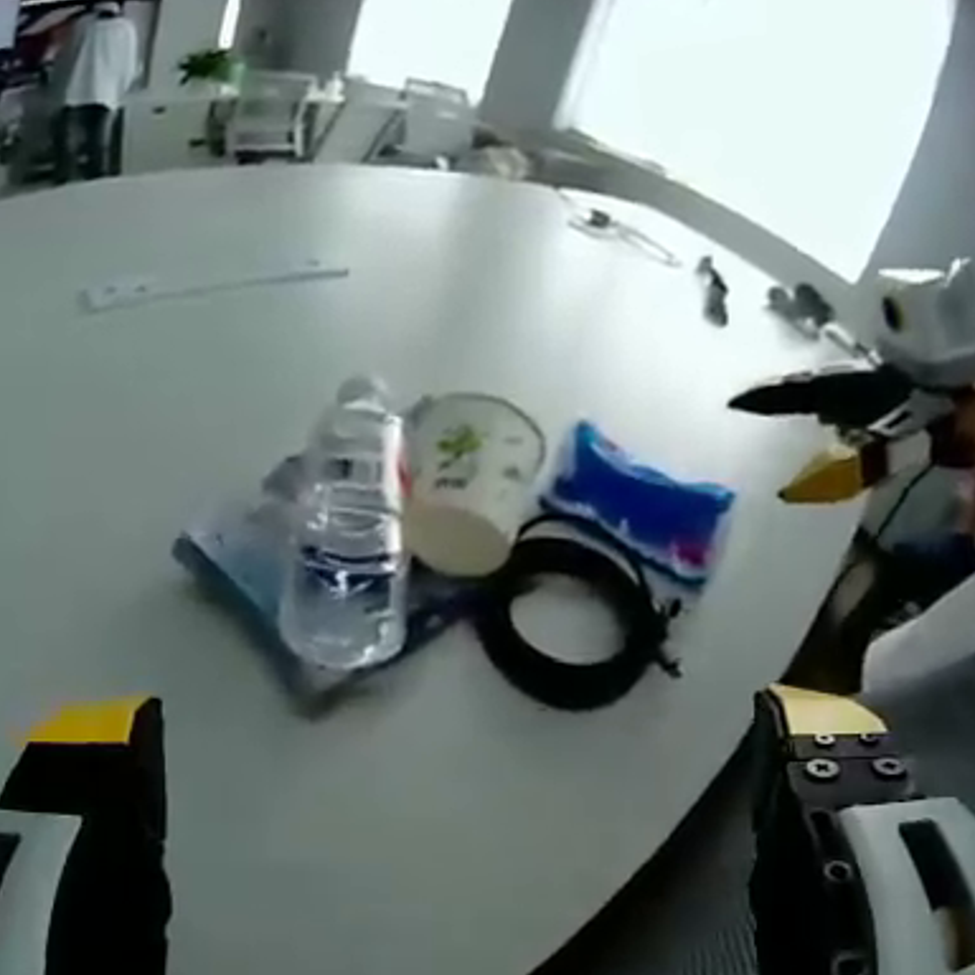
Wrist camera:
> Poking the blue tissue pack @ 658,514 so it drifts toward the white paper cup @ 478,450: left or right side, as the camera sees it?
right
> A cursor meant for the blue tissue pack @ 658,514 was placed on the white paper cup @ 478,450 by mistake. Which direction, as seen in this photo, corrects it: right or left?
right
